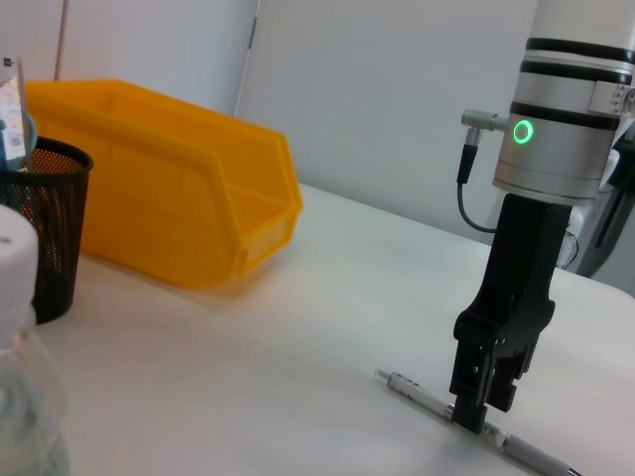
[request] closer one? the surface at column 238, row 241 / the surface at column 588, row 103
A) the surface at column 588, row 103 B) the surface at column 238, row 241
[reply] A
[request] From the viewpoint of this shot, is the surface at column 438, row 328 under 100cm away?
A) No B) Yes
[reply] B
[request] How far is the surface at column 173, row 113 to the surface at column 592, row 413?
A) 30.5cm B) 44.4cm C) 21.0cm D) 64.6cm
[reply] B
[request] Give me the range from the camera to the surface at column 592, row 413.
A) 86.1cm B) 47.2cm C) 156.9cm D) 25.9cm
[reply] B
[request] For this image, determine the depth of the surface at column 61, row 284.
A) 5.0cm B) 39.8cm C) 10.0cm D) 20.0cm
[reply] B
